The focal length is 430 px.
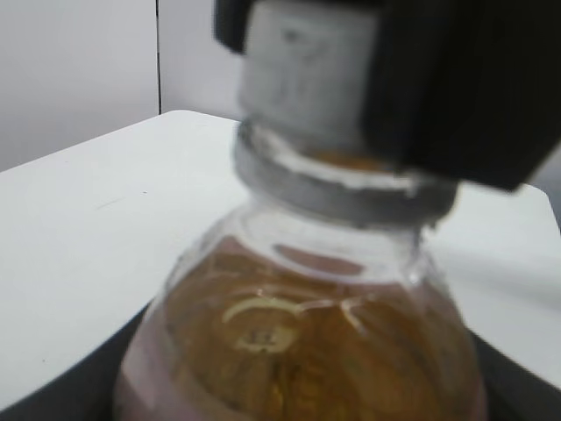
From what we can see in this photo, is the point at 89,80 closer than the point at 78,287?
No

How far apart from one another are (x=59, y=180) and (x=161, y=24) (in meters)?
0.377

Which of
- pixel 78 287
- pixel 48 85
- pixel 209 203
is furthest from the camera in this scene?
pixel 48 85

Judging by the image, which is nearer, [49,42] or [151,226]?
[151,226]

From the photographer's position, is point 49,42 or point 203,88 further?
point 203,88

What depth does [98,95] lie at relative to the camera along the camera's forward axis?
673 millimetres

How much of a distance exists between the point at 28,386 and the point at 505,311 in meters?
0.347

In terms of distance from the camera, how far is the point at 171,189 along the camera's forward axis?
481 millimetres

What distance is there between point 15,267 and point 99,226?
0.257 ft

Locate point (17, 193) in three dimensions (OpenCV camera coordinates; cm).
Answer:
(-26.4, -0.3, 43.6)

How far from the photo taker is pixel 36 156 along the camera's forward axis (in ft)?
2.012

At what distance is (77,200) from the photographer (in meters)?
0.438

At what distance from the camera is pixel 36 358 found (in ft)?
0.871

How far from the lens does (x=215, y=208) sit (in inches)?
17.83

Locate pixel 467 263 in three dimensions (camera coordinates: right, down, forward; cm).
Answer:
(17.9, 6.4, 41.6)

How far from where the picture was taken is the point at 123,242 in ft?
1.254

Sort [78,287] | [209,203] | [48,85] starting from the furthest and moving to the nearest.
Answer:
[48,85], [209,203], [78,287]

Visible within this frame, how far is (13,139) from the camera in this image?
0.575 m

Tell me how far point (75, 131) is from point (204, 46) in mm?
245

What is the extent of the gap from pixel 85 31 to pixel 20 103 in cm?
14.0

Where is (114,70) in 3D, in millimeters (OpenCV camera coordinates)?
(-262, -198, 685)

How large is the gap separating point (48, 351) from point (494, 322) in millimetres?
323

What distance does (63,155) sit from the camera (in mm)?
528
